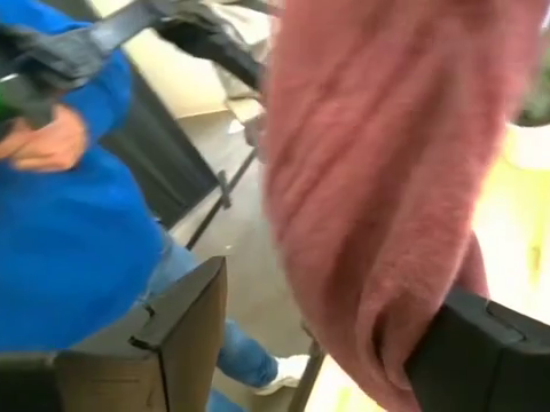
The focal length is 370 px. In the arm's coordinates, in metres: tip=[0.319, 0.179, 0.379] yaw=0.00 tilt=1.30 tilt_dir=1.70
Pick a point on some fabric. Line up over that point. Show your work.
Fabric: pixel (400, 74)
Spot straight below the gripper: below the image
Error right in the image: about 0.040 m
Error up in the image: about 0.002 m
Image right, in the arm's axes = (cos(yaw), sin(yaw)) = (cos(0.00), sin(0.00)) = (1.000, 0.000)
Image up, in the arm's axes = (-sin(yaw), cos(yaw)) = (0.000, 1.000)
Move = error right * image right + error up * image up = 0.040 * (1.000, 0.000) + 0.002 * (0.000, 1.000) = (0.040, 0.002) m
Target = tip + move = (0.319, 0.179) + (0.040, 0.002) = (0.359, 0.181) m
Length of the move = sqrt(0.040^2 + 0.002^2) = 0.040 m
Lined up to begin with (within 0.02 m)? 0.040 >= 0.02, so no
